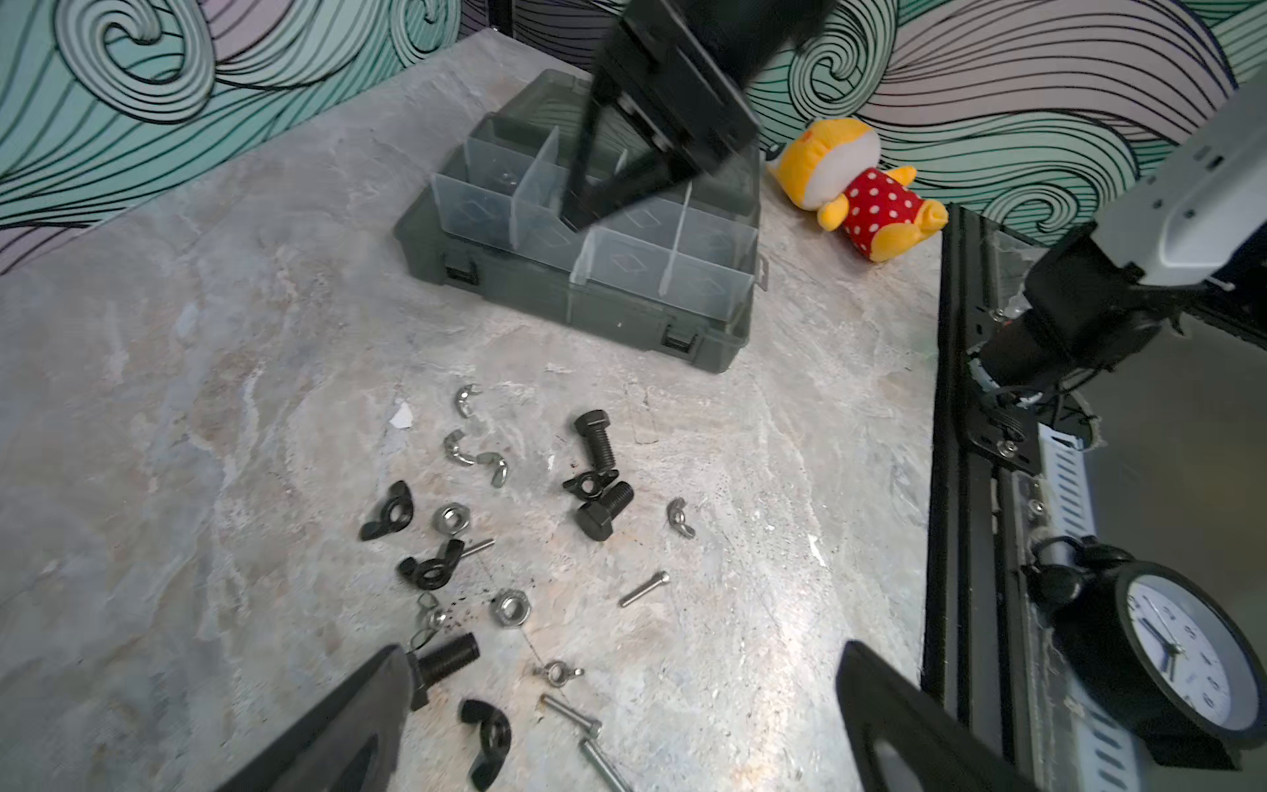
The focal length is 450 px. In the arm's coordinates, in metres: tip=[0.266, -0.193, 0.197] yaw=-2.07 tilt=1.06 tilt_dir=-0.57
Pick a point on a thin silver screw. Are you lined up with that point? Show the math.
Thin silver screw: at (591, 752)
Going straight down, the gripper lands at: (581, 693)
Gap right in the picture ≈ 0.007 m
Gap up in the picture ≈ -0.026 m
Picture right, in the arm's axes = (cos(yaw), sin(yaw)) = (cos(-2.07), sin(-2.07)) = (-0.479, -0.878)
Picture up, in the arm's axes = (-sin(yaw), cos(yaw)) = (0.878, -0.479)
Move = gap right · picture right + gap up · picture up = 0.007 · (-0.479, -0.878) + (-0.026) · (0.878, -0.479) = (-0.026, 0.006) m
New position = tip + move = (0.266, -0.193) + (-0.026, 0.006) = (0.240, -0.187) m
Distance to move = √((-0.026)² + 0.006²) = 0.027 m
Lined up (within 0.02 m)? 0.027 ≥ 0.02, so no
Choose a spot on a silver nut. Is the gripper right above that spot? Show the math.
Silver nut: at (512, 606)
Going straight down, the gripper lands at: (581, 693)
Gap right in the picture ≈ -0.044 m
Gap up in the picture ≈ 0.042 m
Picture right, in the arm's axes = (cos(yaw), sin(yaw)) = (cos(-2.07), sin(-2.07)) = (-0.479, -0.878)
Picture up, in the arm's axes = (-sin(yaw), cos(yaw)) = (0.878, -0.479)
Move = gap right · picture right + gap up · picture up = -0.044 · (-0.479, -0.878) + 0.042 · (0.878, -0.479) = (0.058, 0.019) m
New position = tip + move = (0.266, -0.193) + (0.058, 0.019) = (0.324, -0.174) m
Distance to move = √(0.058² + 0.019²) = 0.061 m
Lined up (within 0.02 m)? 0.061 ≥ 0.02, so no
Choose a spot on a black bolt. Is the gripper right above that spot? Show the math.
Black bolt: at (596, 515)
Going straight down, the gripper lands at: (581, 693)
Gap right in the picture ≈ 0.004 m
Gap up in the picture ≈ 0.092 m
Picture right, in the arm's axes = (cos(yaw), sin(yaw)) = (cos(-2.07), sin(-2.07)) = (-0.479, -0.878)
Picture up, in the arm's axes = (-sin(yaw), cos(yaw)) = (0.878, -0.479)
Move = gap right · picture right + gap up · picture up = 0.004 · (-0.479, -0.878) + 0.092 · (0.878, -0.479) = (0.079, -0.048) m
New position = tip + move = (0.266, -0.193) + (0.079, -0.048) = (0.345, -0.241) m
Distance to move = √(0.079² + (-0.048)²) = 0.092 m
Lined up (within 0.02 m)? 0.092 ≥ 0.02, so no
